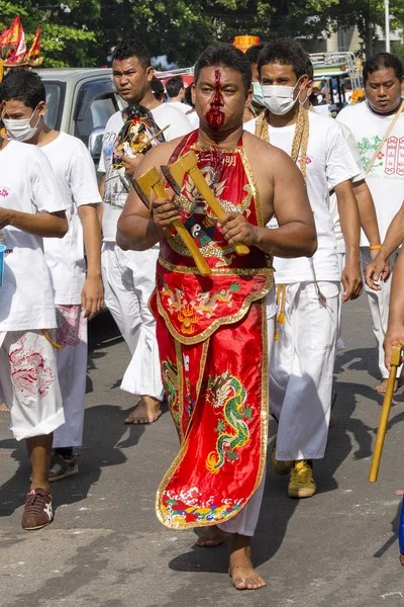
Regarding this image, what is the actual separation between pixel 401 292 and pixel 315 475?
2673mm

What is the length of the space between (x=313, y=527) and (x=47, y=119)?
20.5ft

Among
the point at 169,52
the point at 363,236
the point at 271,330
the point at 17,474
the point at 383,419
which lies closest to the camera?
the point at 383,419

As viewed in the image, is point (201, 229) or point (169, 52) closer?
point (201, 229)

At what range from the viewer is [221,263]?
6234mm

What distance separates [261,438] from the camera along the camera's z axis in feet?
20.6

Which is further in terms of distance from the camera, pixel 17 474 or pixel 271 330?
pixel 17 474

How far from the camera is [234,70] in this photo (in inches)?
247

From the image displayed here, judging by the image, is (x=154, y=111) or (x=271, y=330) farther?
(x=154, y=111)

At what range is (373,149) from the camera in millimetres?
10964

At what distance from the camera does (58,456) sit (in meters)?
8.59

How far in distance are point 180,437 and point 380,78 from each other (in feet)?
16.4

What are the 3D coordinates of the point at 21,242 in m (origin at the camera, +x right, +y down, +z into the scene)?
(-0.84, -0.29, 7.47)

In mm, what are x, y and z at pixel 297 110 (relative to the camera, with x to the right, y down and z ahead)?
(487, -982, 8150)

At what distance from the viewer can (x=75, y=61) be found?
43.0 metres

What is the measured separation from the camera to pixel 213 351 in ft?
20.6

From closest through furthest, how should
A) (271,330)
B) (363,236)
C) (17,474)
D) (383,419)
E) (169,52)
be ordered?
(383,419), (271,330), (17,474), (363,236), (169,52)

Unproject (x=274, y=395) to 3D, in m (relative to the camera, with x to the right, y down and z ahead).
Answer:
(0.38, 0.48, 8.41)

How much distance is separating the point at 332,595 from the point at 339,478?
2234 mm

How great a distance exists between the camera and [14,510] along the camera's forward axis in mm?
7810

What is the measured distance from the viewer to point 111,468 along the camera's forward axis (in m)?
8.77

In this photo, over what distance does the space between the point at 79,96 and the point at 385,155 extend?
10.2 ft

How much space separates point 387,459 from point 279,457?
0.94 meters
